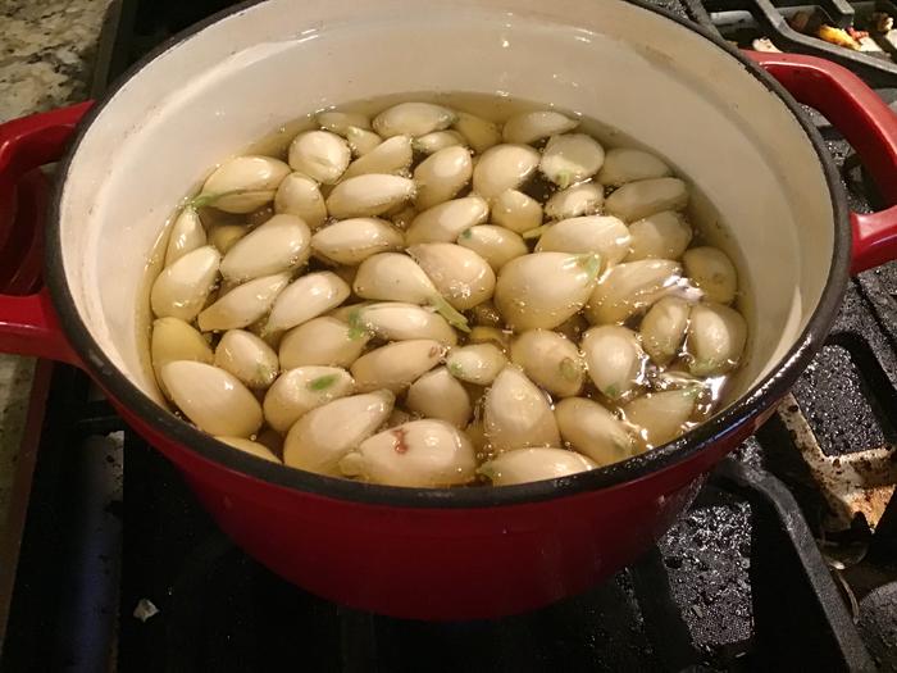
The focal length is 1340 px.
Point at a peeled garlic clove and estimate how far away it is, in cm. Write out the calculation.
Pixel: (414, 456)
Edge pixels: (340, 462), (473, 453)
Size in pixels = √((473 − 340)² + (462 − 453)²) = 133 px
Actual size ≈ 3.2 cm
Distance = focal length × actual size ÷ size in pixels = 1340 × 3.2 ÷ 133 = 32.2 cm
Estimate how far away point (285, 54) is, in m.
0.40
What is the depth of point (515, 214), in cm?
40.2
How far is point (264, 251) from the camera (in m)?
0.39
